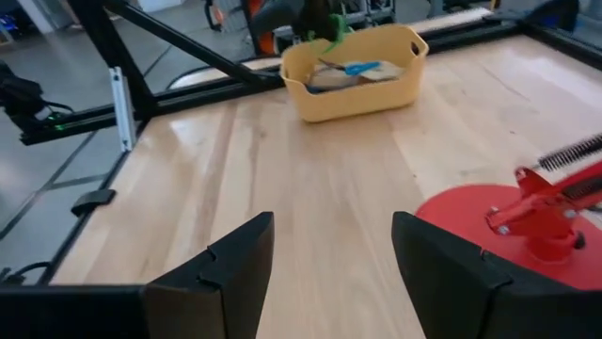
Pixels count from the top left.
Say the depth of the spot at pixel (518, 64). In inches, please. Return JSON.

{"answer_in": 18.5}

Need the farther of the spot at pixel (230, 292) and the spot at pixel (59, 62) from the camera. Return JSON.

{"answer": "spot at pixel (59, 62)"}

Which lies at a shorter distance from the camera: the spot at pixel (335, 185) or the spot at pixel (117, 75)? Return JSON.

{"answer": "spot at pixel (335, 185)"}

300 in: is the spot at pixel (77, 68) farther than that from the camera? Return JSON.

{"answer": false}

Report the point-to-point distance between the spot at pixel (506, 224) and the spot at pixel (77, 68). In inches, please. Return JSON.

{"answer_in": 169.7}

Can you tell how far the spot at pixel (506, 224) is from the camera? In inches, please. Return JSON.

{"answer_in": 7.9}

